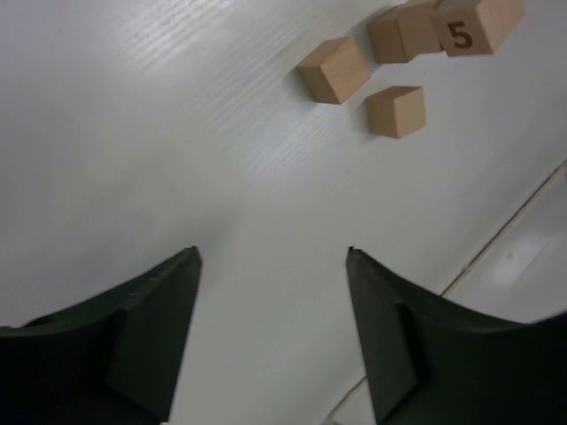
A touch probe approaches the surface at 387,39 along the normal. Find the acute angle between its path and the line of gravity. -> 89°.
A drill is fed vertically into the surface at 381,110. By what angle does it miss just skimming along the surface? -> 2°.
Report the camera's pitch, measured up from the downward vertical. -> 33°.
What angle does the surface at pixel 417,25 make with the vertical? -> 3°.
